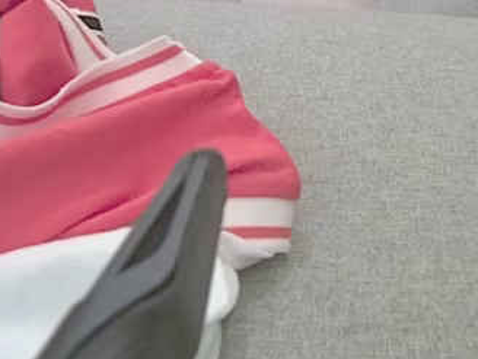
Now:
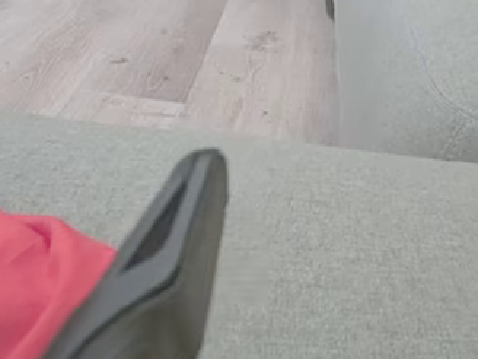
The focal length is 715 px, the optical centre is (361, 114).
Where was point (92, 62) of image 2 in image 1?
out of view
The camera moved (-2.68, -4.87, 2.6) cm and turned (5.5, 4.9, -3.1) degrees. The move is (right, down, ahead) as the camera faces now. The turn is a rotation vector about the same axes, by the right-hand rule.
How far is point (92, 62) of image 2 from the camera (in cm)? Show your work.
Same point in image 1: out of view, so can't triangulate
Estimated depth ≈ 134.3 cm
